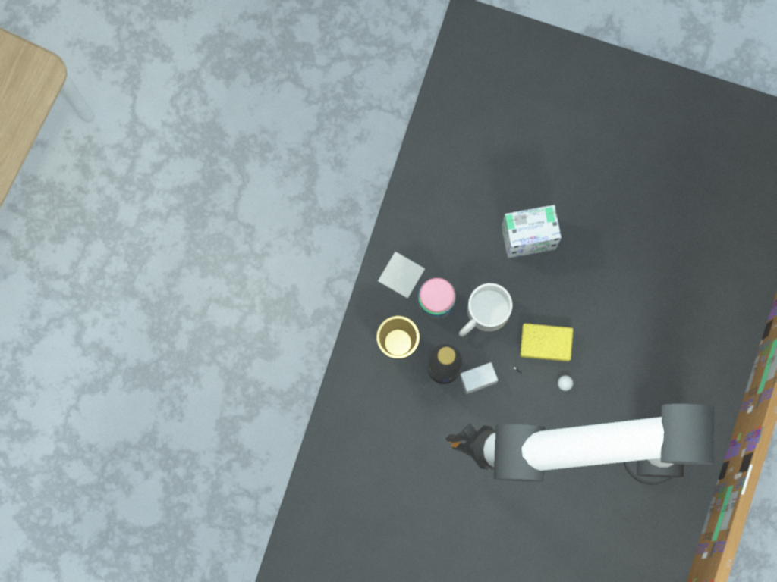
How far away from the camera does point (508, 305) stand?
161.40 inches

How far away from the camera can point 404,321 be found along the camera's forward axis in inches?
159.22

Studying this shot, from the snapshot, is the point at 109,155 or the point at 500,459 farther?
the point at 109,155

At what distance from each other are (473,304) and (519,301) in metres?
0.086

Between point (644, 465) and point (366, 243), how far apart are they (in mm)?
1201

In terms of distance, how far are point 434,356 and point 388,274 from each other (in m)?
0.247

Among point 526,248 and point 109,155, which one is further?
point 109,155

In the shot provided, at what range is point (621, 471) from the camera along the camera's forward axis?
408.5 cm

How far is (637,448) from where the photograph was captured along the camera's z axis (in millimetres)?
3538

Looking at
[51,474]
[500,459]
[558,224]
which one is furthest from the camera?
[51,474]

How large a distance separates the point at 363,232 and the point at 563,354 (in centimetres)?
96.5

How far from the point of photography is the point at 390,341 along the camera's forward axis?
411.4cm

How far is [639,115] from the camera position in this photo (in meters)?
4.172

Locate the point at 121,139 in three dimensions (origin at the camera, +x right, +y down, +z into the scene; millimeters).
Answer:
(-597, -338, 4960)

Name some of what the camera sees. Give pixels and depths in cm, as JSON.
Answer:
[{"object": "ball", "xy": [565, 383], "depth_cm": 407.9}, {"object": "tile", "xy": [401, 274], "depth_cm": 413.2}]

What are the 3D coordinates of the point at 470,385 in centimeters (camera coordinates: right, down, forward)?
(14.9, 17.2, 404.7)

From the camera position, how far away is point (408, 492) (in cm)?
408.2

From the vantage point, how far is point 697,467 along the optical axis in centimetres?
408.5
